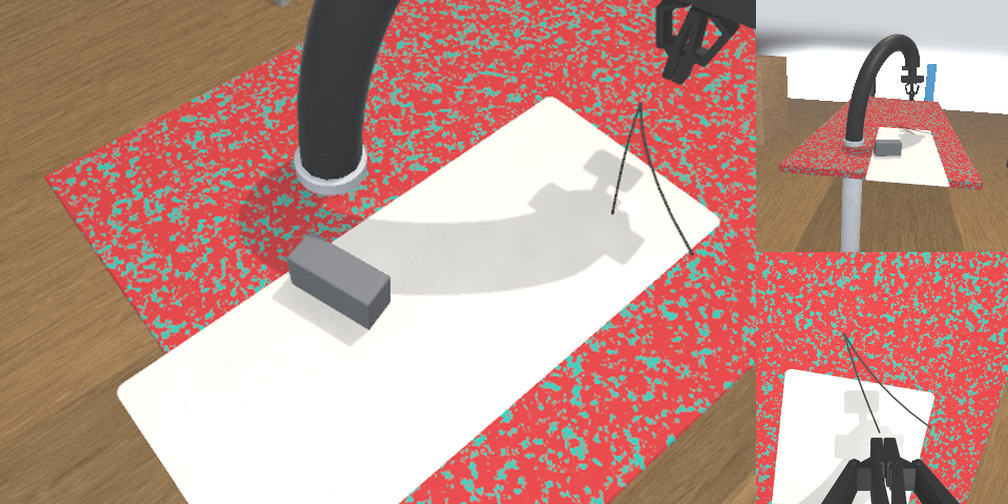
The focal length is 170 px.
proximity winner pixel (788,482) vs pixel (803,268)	pixel (803,268)
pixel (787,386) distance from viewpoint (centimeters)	29.3
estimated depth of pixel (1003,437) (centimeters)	116.8
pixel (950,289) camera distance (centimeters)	29.6
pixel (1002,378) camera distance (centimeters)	33.5
